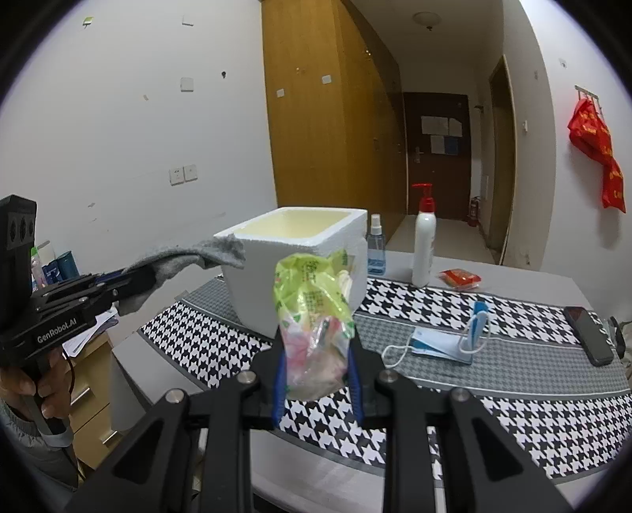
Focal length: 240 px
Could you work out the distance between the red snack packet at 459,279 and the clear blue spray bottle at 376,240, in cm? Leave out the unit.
19.4
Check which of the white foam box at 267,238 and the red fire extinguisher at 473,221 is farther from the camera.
red fire extinguisher
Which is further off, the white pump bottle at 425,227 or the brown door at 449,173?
brown door
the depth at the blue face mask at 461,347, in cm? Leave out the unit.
27.6
